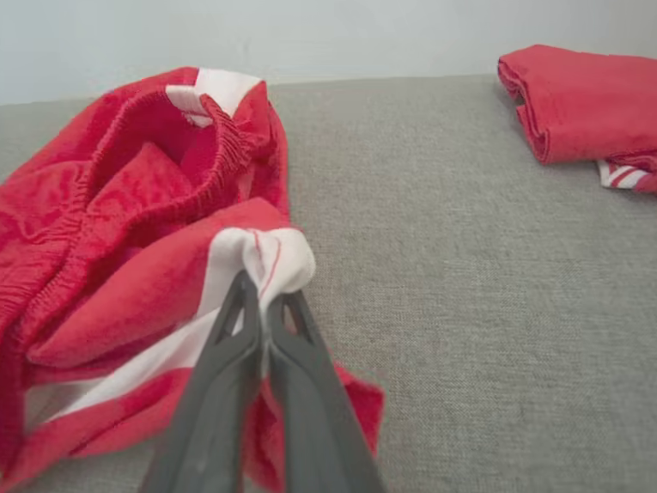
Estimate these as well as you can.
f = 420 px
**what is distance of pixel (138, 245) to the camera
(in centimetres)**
around 16.4 cm

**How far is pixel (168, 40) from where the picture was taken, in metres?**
around 0.539 m

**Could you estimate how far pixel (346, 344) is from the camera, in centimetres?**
around 16.7 cm

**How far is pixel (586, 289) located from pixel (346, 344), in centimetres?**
around 10.3 cm

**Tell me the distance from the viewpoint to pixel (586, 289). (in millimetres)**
around 184 mm

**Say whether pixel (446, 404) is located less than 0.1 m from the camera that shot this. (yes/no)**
no

